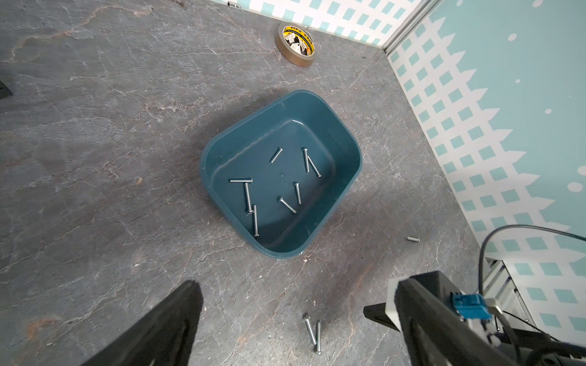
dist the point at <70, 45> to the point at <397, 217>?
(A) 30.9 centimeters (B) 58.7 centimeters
(B) 58.7 centimeters

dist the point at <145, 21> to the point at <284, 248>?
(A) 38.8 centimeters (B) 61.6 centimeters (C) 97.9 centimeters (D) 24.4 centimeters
(A) 38.8 centimeters

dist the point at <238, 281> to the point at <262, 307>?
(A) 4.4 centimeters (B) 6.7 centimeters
(A) 4.4 centimeters

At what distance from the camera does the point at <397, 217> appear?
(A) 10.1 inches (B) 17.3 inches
(B) 17.3 inches

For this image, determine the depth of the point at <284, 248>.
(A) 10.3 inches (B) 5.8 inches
(A) 10.3 inches

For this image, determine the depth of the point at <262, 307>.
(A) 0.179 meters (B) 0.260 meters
(B) 0.260 meters

